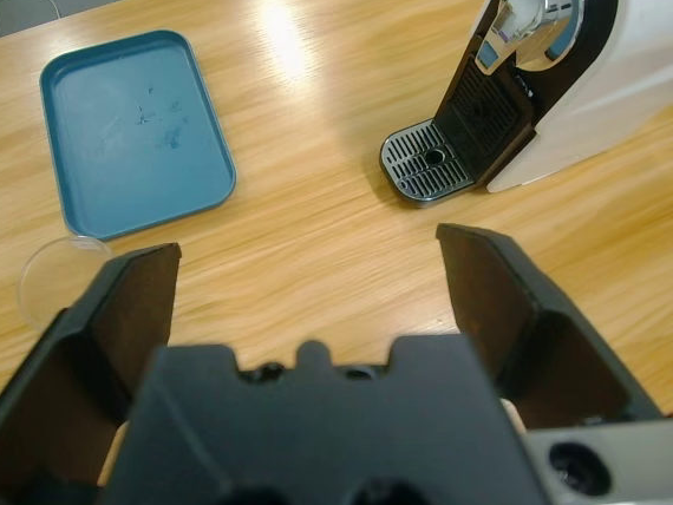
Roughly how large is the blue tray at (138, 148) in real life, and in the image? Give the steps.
Real size ≈ 17.1 cm
Opposite edges: (52, 156), (213, 108)
Apparent size = √((213 - 52)² + (156 - 108)²) = 168 px
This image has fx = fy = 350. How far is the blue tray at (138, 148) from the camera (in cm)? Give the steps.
Distance from the camera = focal length × real size / apparent size = 350 × 17.1 / 168 = 35.6 cm
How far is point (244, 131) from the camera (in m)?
0.381
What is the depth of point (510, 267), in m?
0.084
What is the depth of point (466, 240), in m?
0.103
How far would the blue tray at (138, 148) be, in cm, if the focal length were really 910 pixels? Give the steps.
Distance from the camera = focal length × real size / apparent size = 910 × 17.1 / 168 = 92.6 cm
